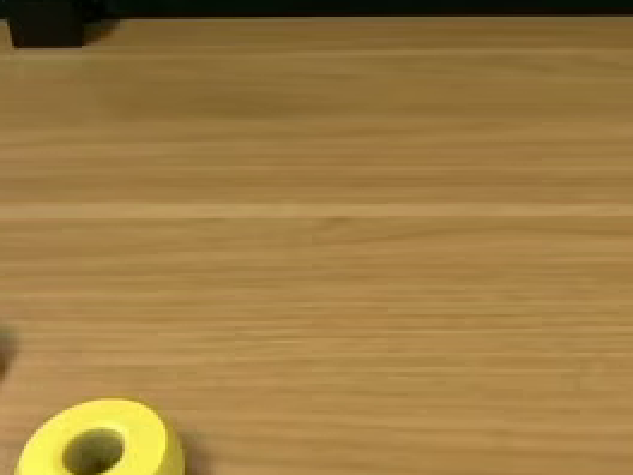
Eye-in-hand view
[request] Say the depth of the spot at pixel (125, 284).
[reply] 15.2 inches
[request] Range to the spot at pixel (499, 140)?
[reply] 18.4 inches
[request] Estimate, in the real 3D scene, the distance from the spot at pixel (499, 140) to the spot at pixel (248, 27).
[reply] 8.4 inches
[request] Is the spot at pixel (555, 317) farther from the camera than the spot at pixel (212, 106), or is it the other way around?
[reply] the spot at pixel (212, 106)
